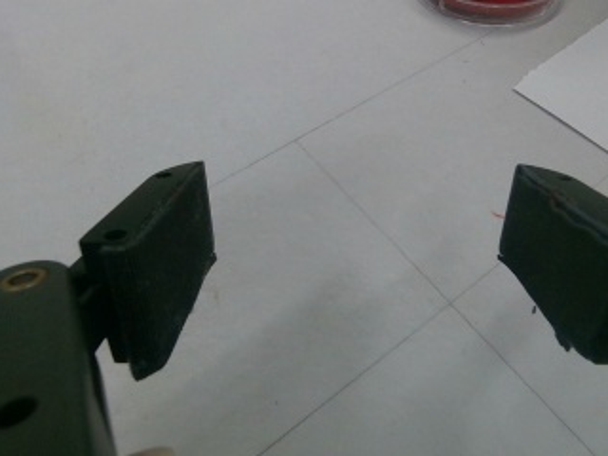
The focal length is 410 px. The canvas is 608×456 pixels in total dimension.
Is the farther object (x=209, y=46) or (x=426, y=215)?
(x=209, y=46)

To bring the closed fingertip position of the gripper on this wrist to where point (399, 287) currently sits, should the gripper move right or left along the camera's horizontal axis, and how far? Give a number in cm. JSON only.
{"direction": "right", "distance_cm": 2.1}

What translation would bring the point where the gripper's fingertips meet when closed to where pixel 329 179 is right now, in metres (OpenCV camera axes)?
(-0.001, -0.015, 0.058)

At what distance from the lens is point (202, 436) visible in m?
0.120

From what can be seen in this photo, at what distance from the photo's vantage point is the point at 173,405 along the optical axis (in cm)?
12.5

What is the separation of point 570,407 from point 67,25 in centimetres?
29.4

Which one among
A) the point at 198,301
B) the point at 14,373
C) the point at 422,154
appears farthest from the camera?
the point at 422,154

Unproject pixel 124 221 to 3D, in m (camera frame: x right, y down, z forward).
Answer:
(-0.033, -0.001, 0.079)

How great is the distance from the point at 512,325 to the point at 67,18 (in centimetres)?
27.5

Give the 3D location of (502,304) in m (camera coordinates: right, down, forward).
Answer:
(0.065, 0.025, 0.131)

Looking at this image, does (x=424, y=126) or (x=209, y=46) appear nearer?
(x=424, y=126)

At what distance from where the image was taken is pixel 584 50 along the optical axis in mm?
191

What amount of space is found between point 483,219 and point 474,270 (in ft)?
0.073

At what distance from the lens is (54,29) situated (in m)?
0.237

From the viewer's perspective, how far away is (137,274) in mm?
74

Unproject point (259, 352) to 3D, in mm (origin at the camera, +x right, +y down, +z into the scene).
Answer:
(-14, 39, 131)

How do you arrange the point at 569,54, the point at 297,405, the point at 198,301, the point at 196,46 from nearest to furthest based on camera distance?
the point at 297,405, the point at 198,301, the point at 569,54, the point at 196,46

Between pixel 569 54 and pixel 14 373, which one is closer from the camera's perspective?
pixel 14 373

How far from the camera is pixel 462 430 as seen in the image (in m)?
0.113

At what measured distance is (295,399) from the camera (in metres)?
0.123

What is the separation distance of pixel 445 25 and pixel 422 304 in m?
0.157

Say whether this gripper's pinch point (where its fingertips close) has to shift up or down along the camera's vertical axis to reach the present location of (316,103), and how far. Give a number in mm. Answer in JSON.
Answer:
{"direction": "up", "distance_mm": 52}

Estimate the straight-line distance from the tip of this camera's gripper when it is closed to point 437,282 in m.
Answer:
0.051

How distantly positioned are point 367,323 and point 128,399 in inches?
3.01

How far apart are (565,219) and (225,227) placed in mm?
113

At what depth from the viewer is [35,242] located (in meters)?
0.161

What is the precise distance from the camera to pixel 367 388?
122 mm
